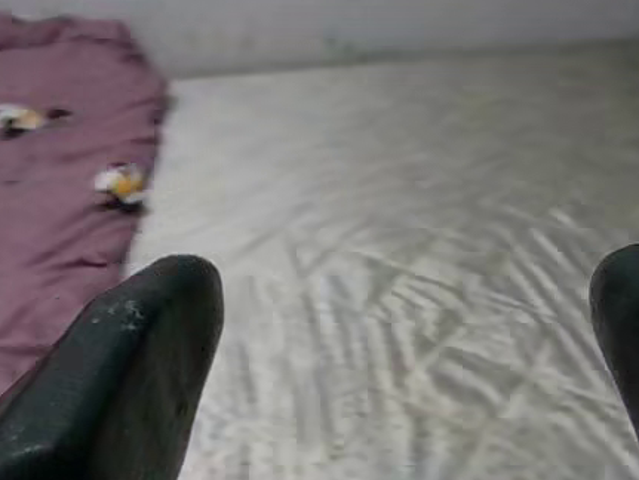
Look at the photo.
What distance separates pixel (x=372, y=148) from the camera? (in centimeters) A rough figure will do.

101 cm

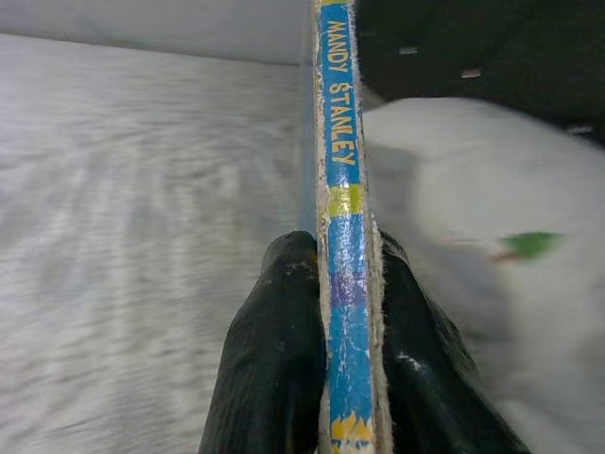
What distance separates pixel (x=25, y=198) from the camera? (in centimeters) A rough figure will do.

50 cm

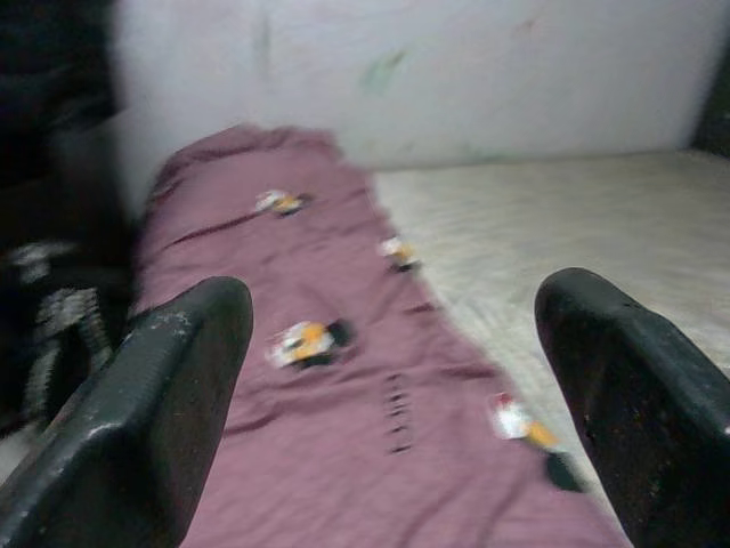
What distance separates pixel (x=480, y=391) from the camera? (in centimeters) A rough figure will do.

58 cm

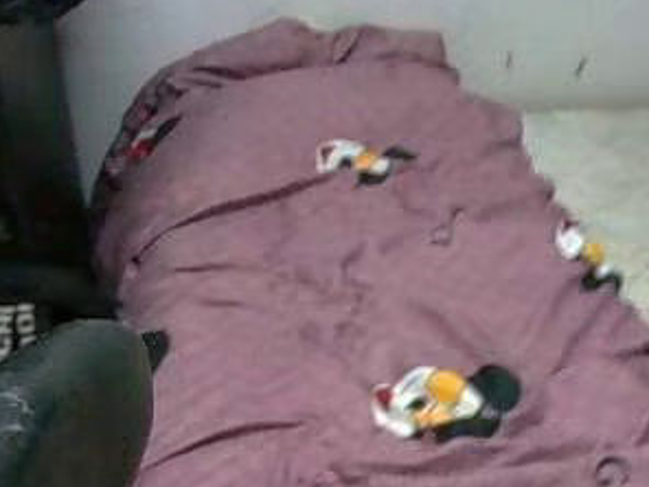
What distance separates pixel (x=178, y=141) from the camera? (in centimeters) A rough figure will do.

115 cm

